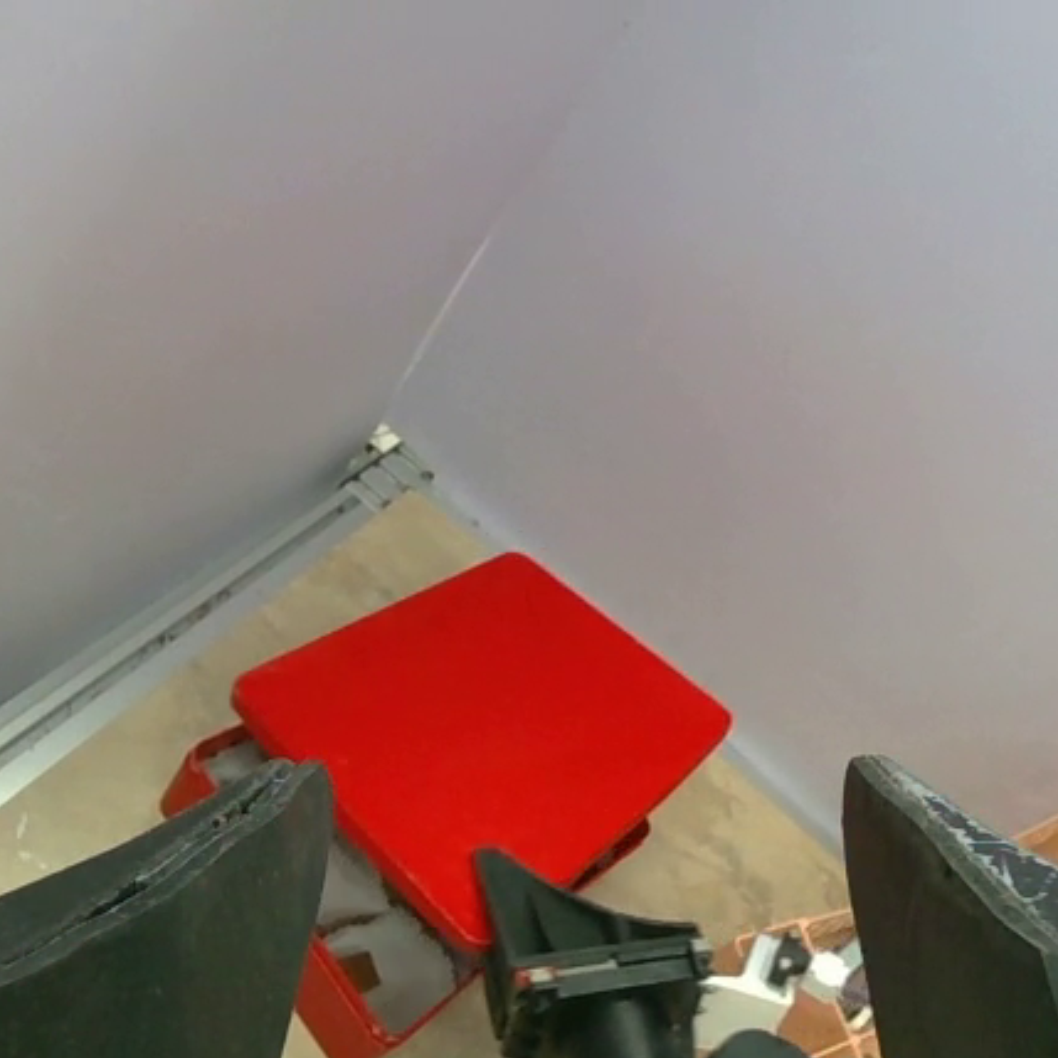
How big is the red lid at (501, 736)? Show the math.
Actual size ≈ 20.0 cm
Endpoints: (383, 609), (607, 850)
Size in the image = sqrt((607 - 383)^2 + (850 - 609)^2) = 329 px
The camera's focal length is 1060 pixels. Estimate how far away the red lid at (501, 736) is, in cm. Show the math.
Distance from the camera = focal length * actual size / size in the image = 1060 * 20.0 / 329 = 64.4 cm
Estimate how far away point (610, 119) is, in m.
0.697
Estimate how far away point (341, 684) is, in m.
0.597
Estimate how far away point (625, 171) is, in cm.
71.1
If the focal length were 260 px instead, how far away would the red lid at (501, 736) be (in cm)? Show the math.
Distance from the camera = focal length * actual size / size in the image = 260 * 20.0 / 329 = 15.8 cm
